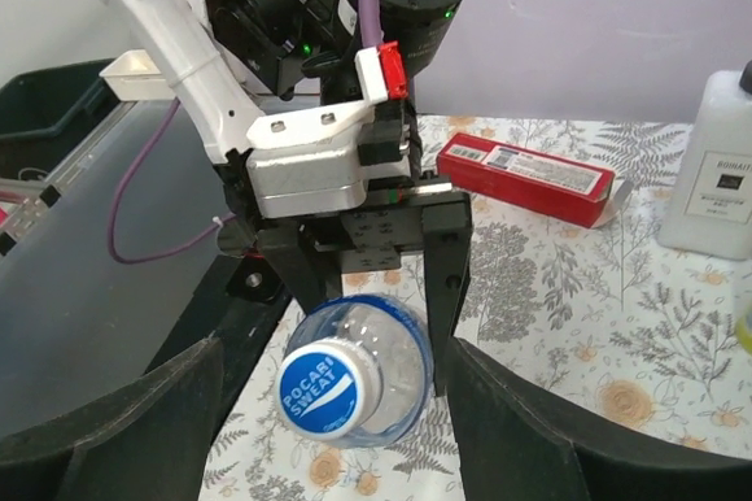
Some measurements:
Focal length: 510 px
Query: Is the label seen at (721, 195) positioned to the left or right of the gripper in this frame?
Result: Right.
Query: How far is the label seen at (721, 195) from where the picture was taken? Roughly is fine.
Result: About 42 centimeters.
